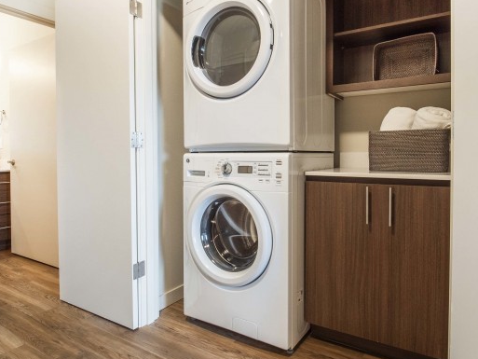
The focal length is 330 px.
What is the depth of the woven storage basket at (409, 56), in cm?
178.3
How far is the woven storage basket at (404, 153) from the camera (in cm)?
144.9
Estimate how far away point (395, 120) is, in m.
1.615
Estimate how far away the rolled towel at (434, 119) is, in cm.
147.2
